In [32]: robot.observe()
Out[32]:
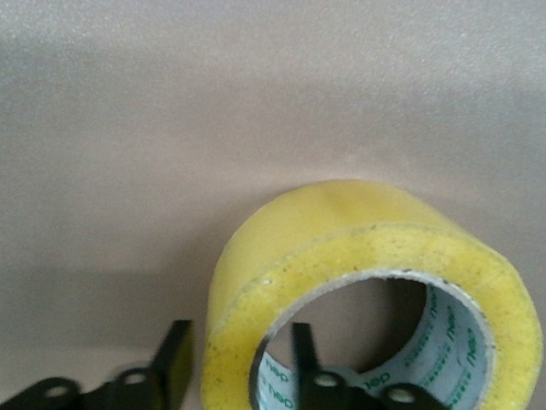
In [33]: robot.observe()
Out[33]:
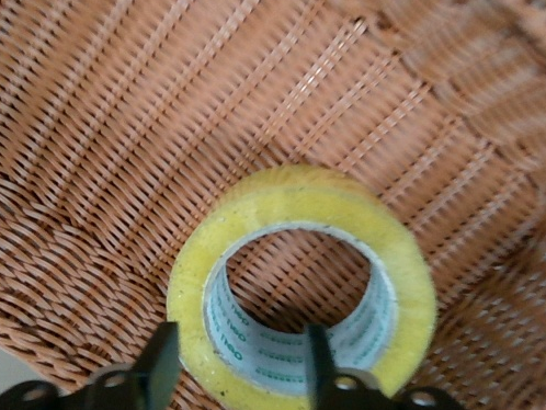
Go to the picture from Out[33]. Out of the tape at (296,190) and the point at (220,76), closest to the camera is the tape at (296,190).
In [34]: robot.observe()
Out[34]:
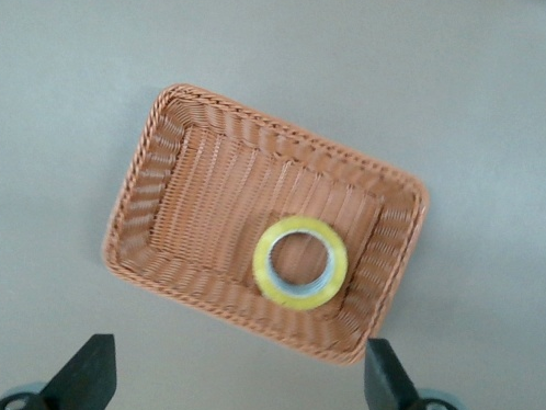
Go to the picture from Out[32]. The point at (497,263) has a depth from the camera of 12.2 centimetres.
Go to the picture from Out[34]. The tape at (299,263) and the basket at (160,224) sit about 19.3 centimetres from each other.
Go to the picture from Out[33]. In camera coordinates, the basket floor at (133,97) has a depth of 21.0 centimetres.
